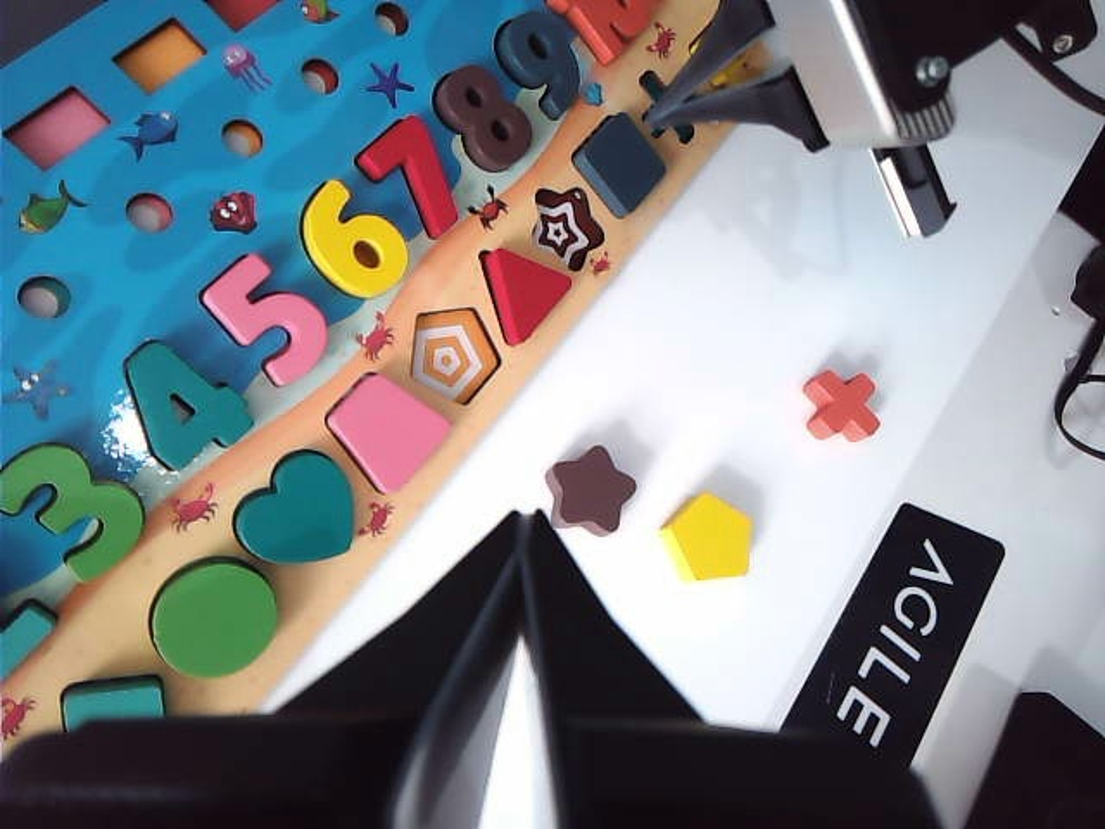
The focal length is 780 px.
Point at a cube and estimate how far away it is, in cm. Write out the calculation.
Position in the image: (618, 166)
Endpoints: (594, 131), (645, 196)
Apparent size = sqrt((645 - 594)**2 + (196 - 131)**2) = 83 px
Physical size ~ 3.4 cm
Distance = focal length * physical size / apparent size = 780 * 3.4 / 83 = 32.0 cm
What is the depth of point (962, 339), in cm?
38.9
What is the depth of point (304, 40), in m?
0.269
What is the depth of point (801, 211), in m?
0.374
